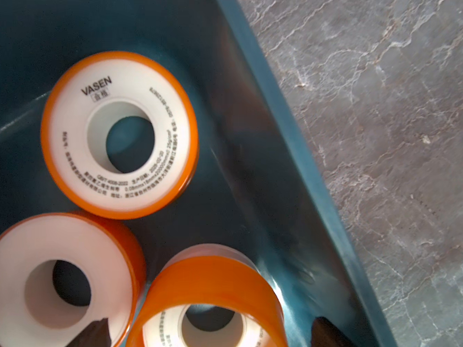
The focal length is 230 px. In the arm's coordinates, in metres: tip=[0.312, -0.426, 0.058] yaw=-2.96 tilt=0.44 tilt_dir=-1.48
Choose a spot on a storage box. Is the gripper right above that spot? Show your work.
Storage box: pixel (274, 137)
Going straight down, the gripper lands at: (206, 288)
Error right in the image ≈ 0.021 m
Error up in the image ≈ 0.069 m
Image right, in the arm's axes = (cos(yaw), sin(yaw)) = (cos(-2.96), sin(-2.96)) = (-0.984, -0.181)
Image up, in the arm's axes = (-sin(yaw), cos(yaw)) = (0.181, -0.984)
Move = error right · image right + error up · image up = 0.021 · (-0.984, -0.181) + 0.069 · (0.181, -0.984) = (-0.008, -0.072) m
Target = tip + move = (0.312, -0.426) + (-0.008, -0.072) = (0.304, -0.498) m
Distance to move = √((-0.008)² + (-0.072)²) = 0.072 m
Lined up (within 0.02 m)? 0.072 ≥ 0.02, so no
